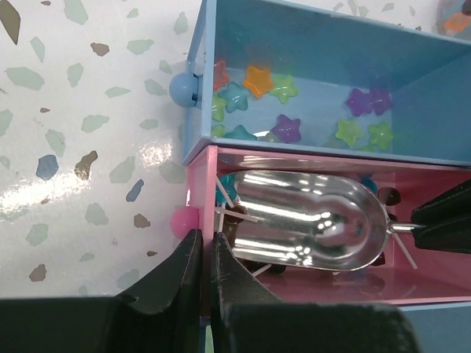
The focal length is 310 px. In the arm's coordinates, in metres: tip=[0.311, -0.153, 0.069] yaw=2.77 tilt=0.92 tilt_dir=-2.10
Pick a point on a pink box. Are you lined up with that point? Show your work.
Pink box: pixel (442, 278)
Spot straight below the gripper: (192, 228)
Offset right in the picture ~ 0.151 m
Offset up in the picture ~ -0.029 m
Picture right, in the arm's axes = (cos(yaw), sin(yaw)) = (cos(2.77), sin(2.77)) = (-0.932, 0.363)
Picture up, in the arm's axes = (-sin(yaw), cos(yaw)) = (-0.363, -0.932)
Move = offset right * picture right + offset up * picture up = 0.151 * (-0.932, 0.363) + (-0.029) * (-0.363, -0.932) = (-0.130, 0.082) m
New position = tip + move = (0.311, -0.153) + (-0.130, 0.082) = (0.181, -0.071) m
Length of the move = sqrt((-0.130)**2 + 0.082**2) = 0.154 m
Lined up (within 0.02 m)? 0.154 >= 0.02, so no
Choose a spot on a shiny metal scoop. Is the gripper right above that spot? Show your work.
Shiny metal scoop: pixel (321, 221)
Spot straight below the gripper: (192, 228)
Offset right in the picture ~ 0.072 m
Offset up in the picture ~ 0.006 m
Picture right, in the arm's axes = (cos(yaw), sin(yaw)) = (cos(2.77), sin(2.77)) = (-0.932, 0.363)
Picture up, in the arm's axes = (-sin(yaw), cos(yaw)) = (-0.363, -0.932)
Move = offset right * picture right + offset up * picture up = 0.072 * (-0.932, 0.363) + 0.006 * (-0.363, -0.932) = (-0.069, 0.021) m
New position = tip + move = (0.311, -0.153) + (-0.069, 0.021) = (0.242, -0.132) m
Length of the move = sqrt((-0.069)**2 + 0.021**2) = 0.072 m
Lined up (within 0.02 m)? 0.072 >= 0.02, so no
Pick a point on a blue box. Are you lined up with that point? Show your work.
Blue box: pixel (410, 74)
Spot straight below the gripper: (192, 228)
Offset right in the picture ~ 0.149 m
Offset up in the picture ~ 0.108 m
Picture right, in the arm's axes = (cos(yaw), sin(yaw)) = (cos(2.77), sin(2.77)) = (-0.932, 0.363)
Picture up, in the arm's axes = (-sin(yaw), cos(yaw)) = (-0.363, -0.932)
Move = offset right * picture right + offset up * picture up = 0.149 * (-0.932, 0.363) + 0.108 * (-0.363, -0.932) = (-0.178, -0.047) m
New position = tip + move = (0.311, -0.153) + (-0.178, -0.047) = (0.133, -0.200) m
Length of the move = sqrt((-0.178)**2 + (-0.047)**2) = 0.184 m
Lined up (within 0.02 m)? 0.184 >= 0.02, so no
